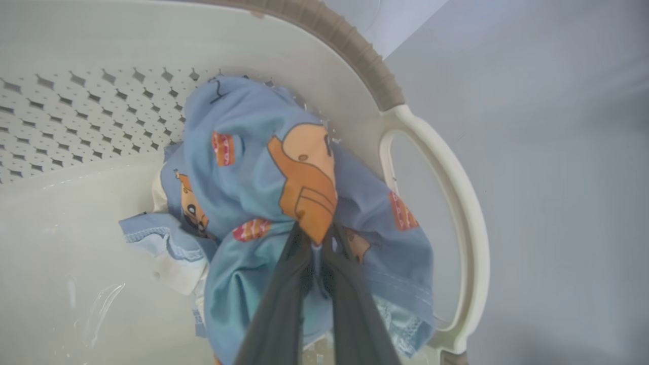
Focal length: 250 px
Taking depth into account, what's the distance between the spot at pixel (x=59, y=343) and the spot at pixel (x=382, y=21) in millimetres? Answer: 470mm
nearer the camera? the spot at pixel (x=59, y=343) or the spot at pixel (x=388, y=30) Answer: the spot at pixel (x=59, y=343)
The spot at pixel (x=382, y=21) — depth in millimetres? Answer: 335mm
